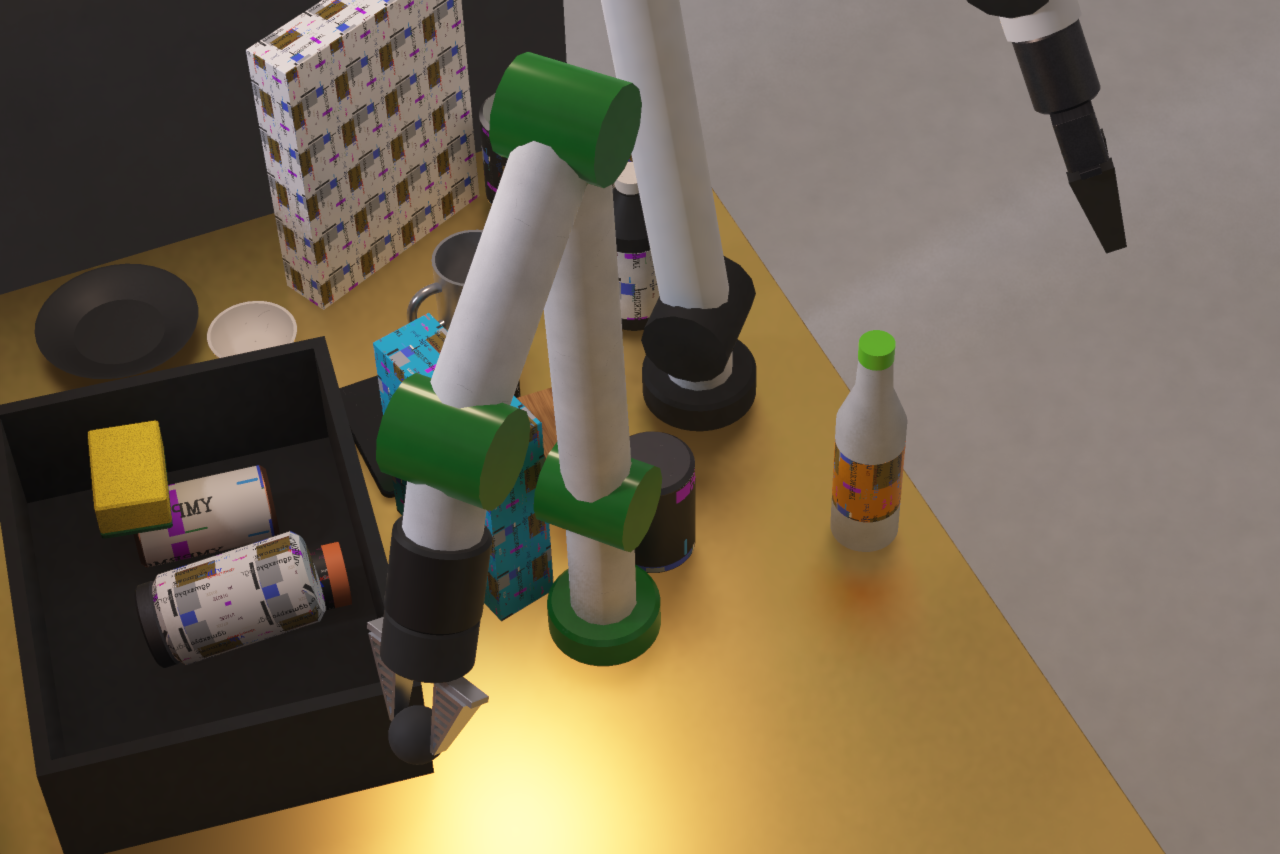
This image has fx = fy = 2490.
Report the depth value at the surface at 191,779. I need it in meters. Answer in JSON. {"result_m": 1.9}
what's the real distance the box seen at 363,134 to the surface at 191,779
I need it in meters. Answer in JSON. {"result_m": 0.7}
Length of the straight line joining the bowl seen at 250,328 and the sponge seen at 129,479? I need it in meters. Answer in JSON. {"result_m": 0.3}
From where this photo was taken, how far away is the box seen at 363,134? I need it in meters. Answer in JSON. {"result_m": 2.3}
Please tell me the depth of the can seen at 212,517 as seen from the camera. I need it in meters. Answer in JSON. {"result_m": 2.1}
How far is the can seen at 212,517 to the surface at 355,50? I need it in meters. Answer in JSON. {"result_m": 0.4}
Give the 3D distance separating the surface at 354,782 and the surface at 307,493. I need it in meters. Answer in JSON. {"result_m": 0.3}
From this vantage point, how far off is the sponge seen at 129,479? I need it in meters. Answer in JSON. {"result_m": 2.1}
